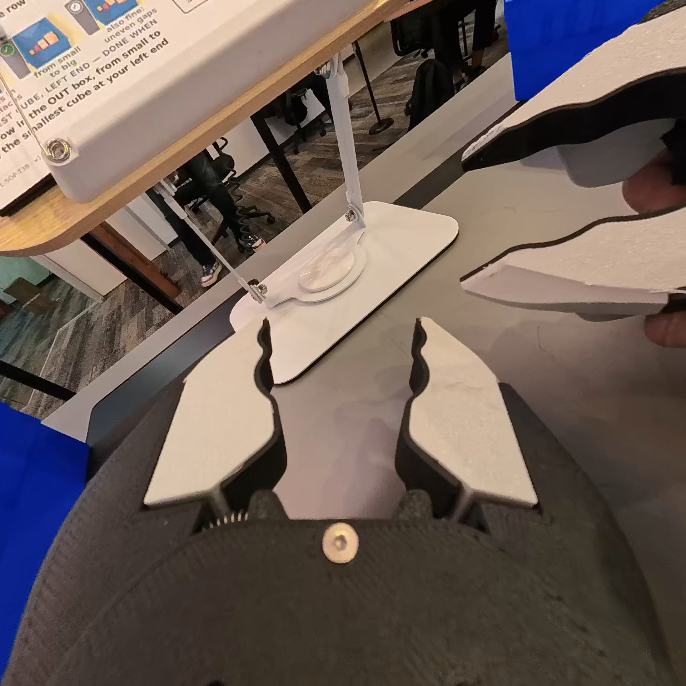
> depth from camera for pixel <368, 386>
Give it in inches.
7.9 in.
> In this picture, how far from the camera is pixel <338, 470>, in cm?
17.5 cm.
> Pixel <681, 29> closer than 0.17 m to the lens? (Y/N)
Y.
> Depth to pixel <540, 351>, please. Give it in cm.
16.5 cm.
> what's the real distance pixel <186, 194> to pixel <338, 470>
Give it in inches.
98.9 in.
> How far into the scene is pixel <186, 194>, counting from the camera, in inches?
82.5 in.
